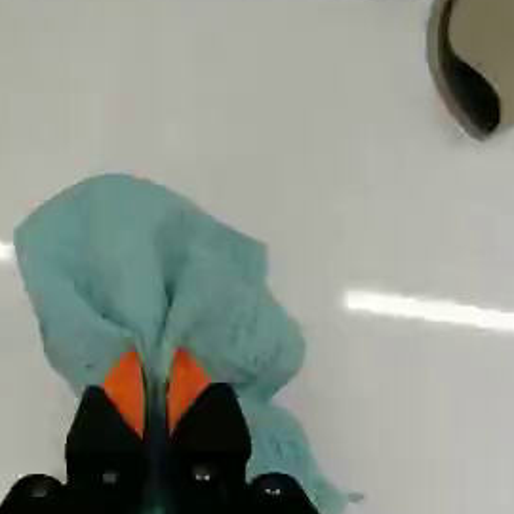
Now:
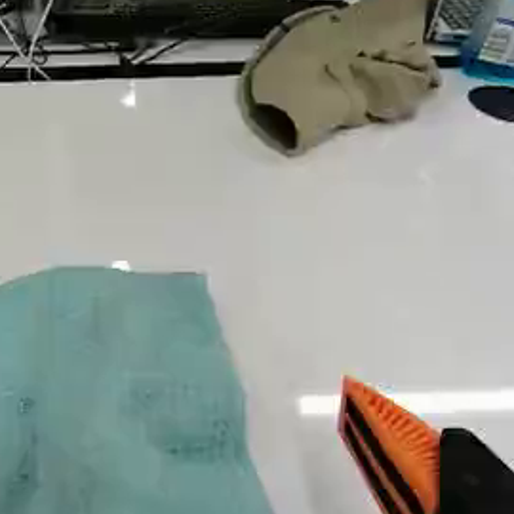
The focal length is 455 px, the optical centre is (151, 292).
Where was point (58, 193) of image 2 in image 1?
[219, 154]
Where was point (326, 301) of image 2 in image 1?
[487, 340]
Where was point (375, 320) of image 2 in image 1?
out of view
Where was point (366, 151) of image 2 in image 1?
out of view
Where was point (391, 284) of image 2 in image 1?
out of view
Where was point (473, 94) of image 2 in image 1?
out of view
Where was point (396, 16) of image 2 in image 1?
out of view
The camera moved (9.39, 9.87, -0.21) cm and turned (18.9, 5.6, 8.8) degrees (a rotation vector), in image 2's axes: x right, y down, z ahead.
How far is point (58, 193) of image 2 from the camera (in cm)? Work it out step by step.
Match in image 1: (219, 154)
Lens distortion: small
Corrected for the turn = (219, 154) rotated by (-18.9, -5.6, -8.8) degrees = (162, 303)
Shift in y = 303 - 193 = 110 px
Pixels from centre = 303 - 292 = 11 px
Depth = (focal length * move down - pixels from centre * move ahead) / shift = (455 * 9.87 - 11 * (-0.21)) / 110 = (4490.85 - (-2.31)) / 110 = 4493.16 / 110 = 40.8 cm
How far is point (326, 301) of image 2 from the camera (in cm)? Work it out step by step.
Match in image 1: (487, 340)
Lens distortion: small
Corrected for the turn = (487, 340) rotated by (-18.9, -5.6, -8.8) degrees = (458, 442)
Shift in y = 442 - 301 = 141 px
Pixels from centre = 442 - 292 = 150 px
Depth = (focal length * move down - pixels from centre * move ahead) / shift = (455 * 9.87 - 150 * (-0.21)) / 141 = (4490.85 - (-31.5)) / 141 = 4522.35 / 141 = 32.1 cm
